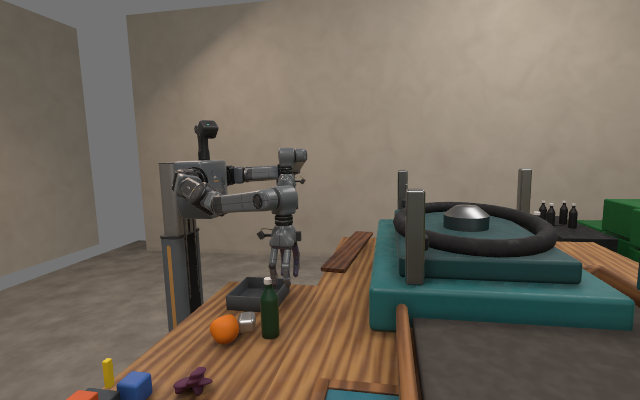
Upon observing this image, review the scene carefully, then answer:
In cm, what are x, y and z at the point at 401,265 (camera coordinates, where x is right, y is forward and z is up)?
(28.5, 127.2, -22.9)

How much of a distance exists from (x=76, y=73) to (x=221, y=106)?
8.334 feet

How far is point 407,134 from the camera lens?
4.623m

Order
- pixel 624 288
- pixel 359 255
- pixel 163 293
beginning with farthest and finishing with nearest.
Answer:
pixel 163 293 > pixel 359 255 > pixel 624 288

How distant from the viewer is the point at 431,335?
1.070 meters

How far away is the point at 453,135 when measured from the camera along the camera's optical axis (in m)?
4.524

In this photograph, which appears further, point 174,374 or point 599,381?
point 174,374

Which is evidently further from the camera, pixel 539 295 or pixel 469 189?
pixel 469 189

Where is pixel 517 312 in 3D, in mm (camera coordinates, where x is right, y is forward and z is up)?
(610, 1123, -348)

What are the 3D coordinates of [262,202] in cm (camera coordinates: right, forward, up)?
(-17.3, 109.7, -0.8)

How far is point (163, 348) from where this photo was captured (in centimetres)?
115.5

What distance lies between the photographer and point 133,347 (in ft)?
9.128

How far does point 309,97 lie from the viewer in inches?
188.42

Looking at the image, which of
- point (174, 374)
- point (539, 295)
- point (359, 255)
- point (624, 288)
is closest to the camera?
point (174, 374)

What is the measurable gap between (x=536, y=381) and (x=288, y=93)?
14.696 ft

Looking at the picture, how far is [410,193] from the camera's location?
116.3 cm

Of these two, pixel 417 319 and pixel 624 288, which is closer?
pixel 417 319

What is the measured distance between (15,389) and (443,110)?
470.8cm

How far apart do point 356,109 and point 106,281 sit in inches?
144.63

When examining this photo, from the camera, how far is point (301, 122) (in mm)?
4851

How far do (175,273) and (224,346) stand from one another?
920 mm

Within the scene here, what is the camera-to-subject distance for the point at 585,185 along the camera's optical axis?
4329mm

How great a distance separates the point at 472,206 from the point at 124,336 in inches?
111.65
